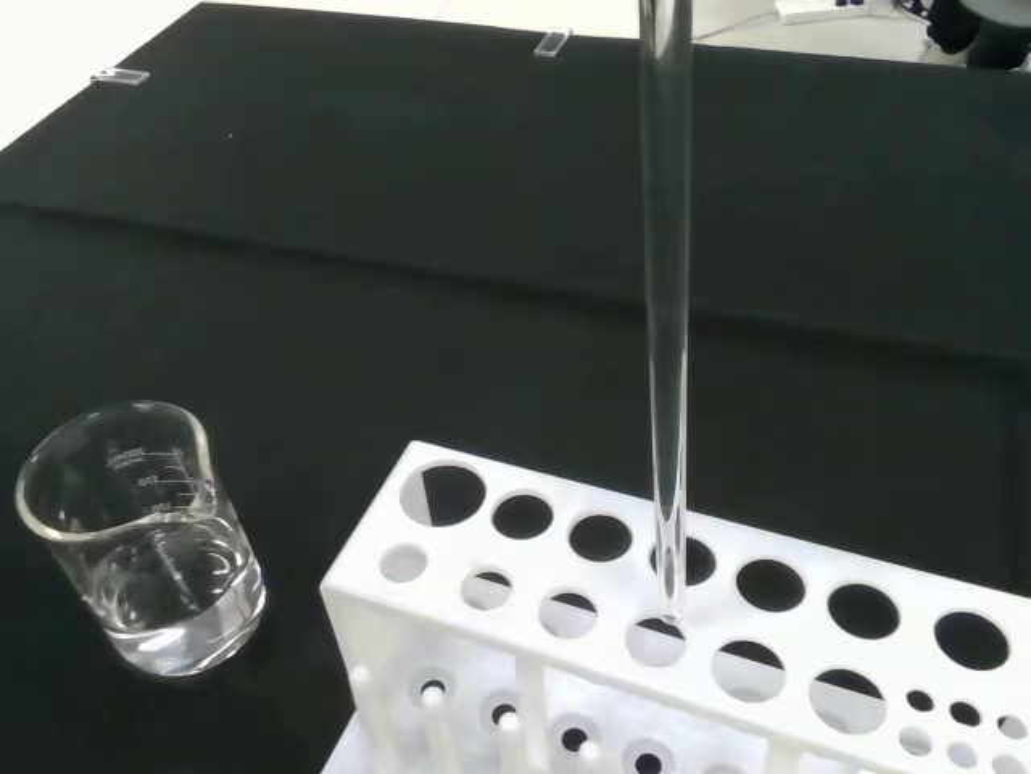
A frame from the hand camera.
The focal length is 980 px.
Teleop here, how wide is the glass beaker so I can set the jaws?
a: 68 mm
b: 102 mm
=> a
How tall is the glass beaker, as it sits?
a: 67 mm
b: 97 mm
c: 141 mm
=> b
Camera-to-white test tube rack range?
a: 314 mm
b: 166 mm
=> a
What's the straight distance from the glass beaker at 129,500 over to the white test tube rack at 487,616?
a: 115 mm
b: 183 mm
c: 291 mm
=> b
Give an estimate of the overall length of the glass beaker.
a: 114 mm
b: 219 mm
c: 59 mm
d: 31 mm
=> a
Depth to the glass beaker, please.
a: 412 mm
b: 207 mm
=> a
